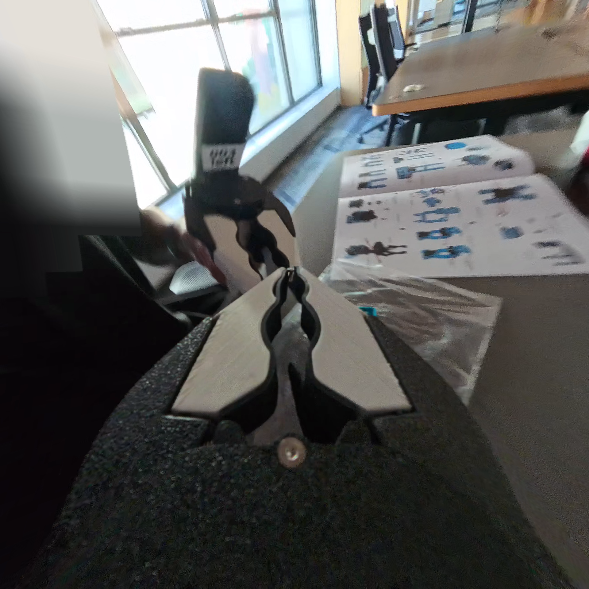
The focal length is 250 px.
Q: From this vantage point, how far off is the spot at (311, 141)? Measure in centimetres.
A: The range from the camera to the spot at (311, 141) is 323 centimetres.
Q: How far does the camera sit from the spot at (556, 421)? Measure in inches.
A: From where the picture was taken, the spot at (556, 421) is about 7 inches away.
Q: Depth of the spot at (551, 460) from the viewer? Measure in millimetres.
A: The spot at (551, 460) lies at roughly 154 millimetres from the camera.
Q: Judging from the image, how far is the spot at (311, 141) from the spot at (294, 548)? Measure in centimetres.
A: From the spot at (311, 141) to the spot at (294, 548) it is 380 centimetres.
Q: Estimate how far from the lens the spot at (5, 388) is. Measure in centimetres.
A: The depth of the spot at (5, 388) is 18 centimetres.
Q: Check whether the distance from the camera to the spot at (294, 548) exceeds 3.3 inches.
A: No
